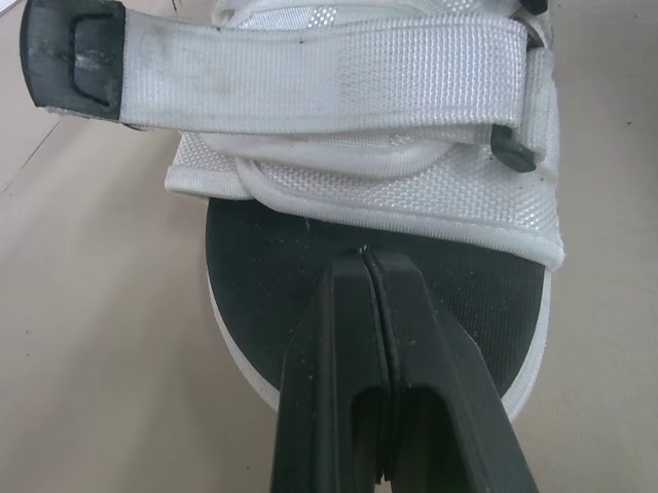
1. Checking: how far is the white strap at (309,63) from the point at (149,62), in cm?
approx. 3.5 cm
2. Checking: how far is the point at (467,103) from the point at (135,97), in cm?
approx. 7.2 cm
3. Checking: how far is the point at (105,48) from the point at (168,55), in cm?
approx. 1.2 cm
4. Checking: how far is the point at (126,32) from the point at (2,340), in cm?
approx. 11.6 cm
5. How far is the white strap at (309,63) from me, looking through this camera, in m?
approx. 0.094 m
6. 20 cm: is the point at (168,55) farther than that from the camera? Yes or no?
no
